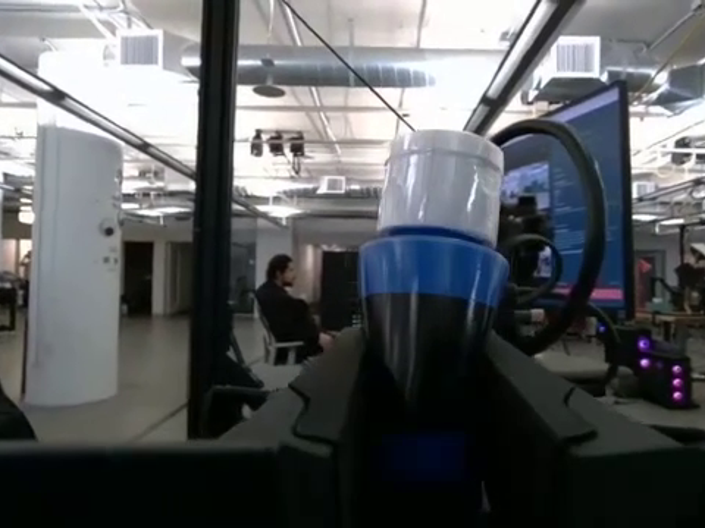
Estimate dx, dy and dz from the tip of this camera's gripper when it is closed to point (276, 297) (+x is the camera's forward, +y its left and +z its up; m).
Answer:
(3.467, 0.574, -0.226)

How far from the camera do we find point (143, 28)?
3.37m

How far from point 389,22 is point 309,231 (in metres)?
2.29

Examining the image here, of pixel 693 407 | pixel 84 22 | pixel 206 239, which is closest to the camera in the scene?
pixel 206 239

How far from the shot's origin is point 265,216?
199.52 inches

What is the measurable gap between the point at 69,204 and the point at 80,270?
0.49 metres

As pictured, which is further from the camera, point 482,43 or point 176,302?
point 176,302

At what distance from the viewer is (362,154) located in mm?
5048

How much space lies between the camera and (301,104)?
4.40 metres

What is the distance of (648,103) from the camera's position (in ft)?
12.18

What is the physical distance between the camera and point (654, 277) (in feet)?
15.96

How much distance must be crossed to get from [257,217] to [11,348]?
2612 mm

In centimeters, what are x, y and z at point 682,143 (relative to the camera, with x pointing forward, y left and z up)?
(469.5, -334.8, 123.1)

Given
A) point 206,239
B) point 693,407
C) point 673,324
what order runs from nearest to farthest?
point 206,239 → point 693,407 → point 673,324

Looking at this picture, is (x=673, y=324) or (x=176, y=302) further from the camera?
(x=176, y=302)

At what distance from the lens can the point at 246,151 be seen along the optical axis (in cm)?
500.2

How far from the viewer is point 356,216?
5091 mm

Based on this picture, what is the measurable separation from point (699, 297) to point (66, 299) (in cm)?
554.1

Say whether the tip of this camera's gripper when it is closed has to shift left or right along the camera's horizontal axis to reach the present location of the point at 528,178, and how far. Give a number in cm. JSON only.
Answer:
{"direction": "right", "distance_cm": 36.3}

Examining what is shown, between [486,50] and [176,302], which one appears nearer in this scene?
[486,50]

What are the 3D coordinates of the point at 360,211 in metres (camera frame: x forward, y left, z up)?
(5.080, -0.089, 0.553)

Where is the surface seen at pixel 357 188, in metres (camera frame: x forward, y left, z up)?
(5.025, -0.057, 0.794)

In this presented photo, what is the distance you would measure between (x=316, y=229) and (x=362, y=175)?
29.50 inches

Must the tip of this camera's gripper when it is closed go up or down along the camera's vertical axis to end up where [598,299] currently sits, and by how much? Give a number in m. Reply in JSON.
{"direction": "down", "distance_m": 0.047}

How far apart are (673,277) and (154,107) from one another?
529.9cm

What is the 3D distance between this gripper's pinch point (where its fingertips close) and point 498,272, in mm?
28

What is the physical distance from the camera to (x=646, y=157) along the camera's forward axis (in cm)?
479.5
